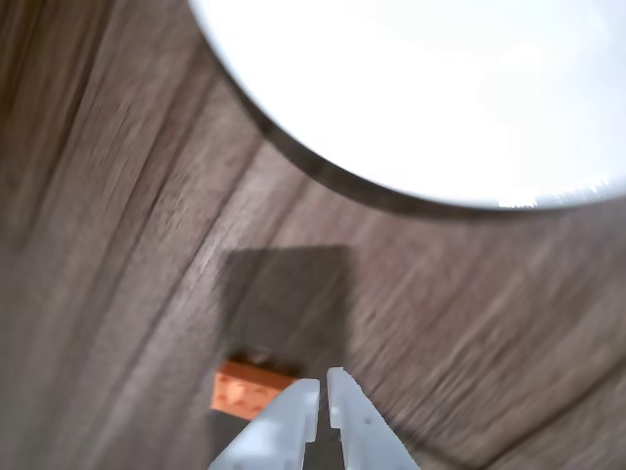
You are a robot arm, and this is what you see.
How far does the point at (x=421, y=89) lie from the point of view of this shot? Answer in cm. The depth is 10.4cm.
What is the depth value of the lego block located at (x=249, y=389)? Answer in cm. Around 14.3cm.
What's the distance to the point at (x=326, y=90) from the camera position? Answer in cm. Close to 10.7cm.
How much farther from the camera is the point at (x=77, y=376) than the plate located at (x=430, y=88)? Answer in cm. The gap is 8.7cm.
